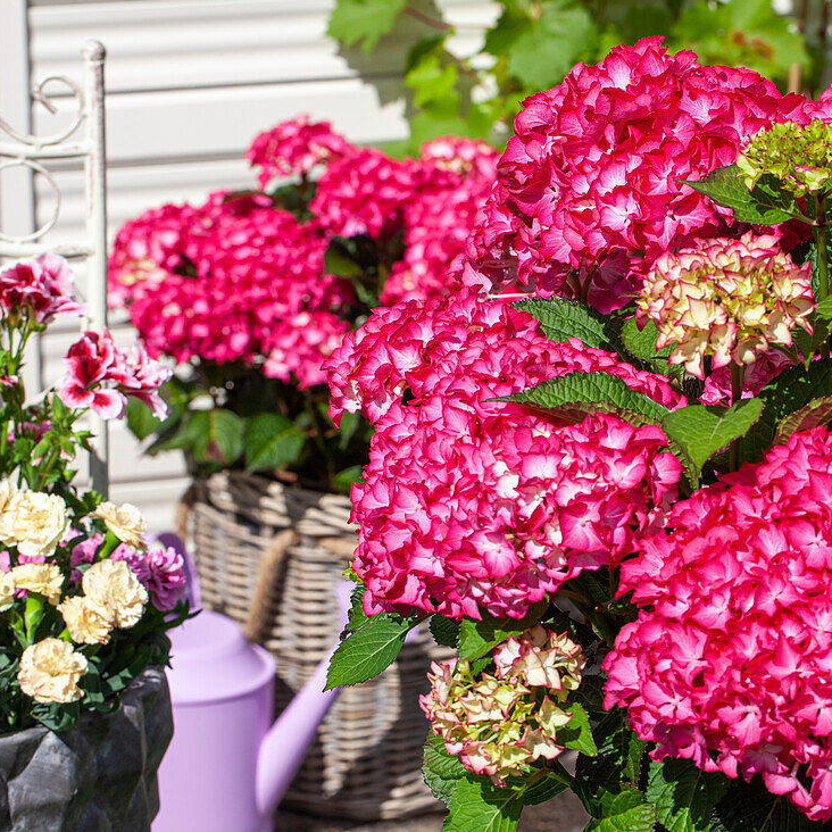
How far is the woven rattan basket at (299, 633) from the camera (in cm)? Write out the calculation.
Opposite edges: (259, 475), (399, 817)
Real size ≈ 36.2 cm
Apparent size = √((399 − 259)² + (817 − 475)²) = 370 px
Focal length ≈ 3000 px
Depth = focal length × real size ÷ apparent size = 3000 × 36.2 ÷ 370 = 293.5 cm
